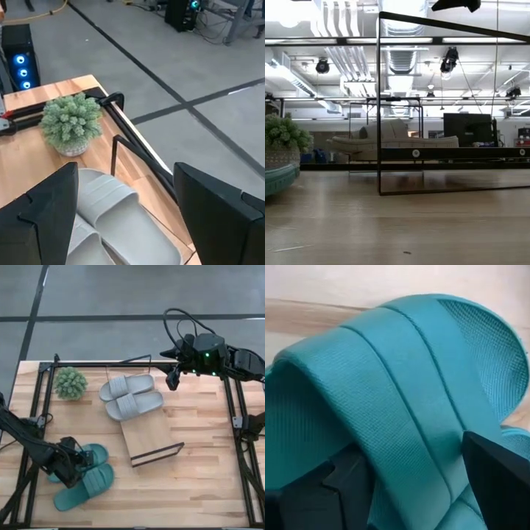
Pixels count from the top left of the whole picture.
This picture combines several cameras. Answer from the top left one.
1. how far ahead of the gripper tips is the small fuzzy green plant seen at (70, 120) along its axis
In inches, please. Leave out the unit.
15.8
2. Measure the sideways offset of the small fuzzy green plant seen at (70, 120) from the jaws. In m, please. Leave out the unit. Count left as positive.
0.094
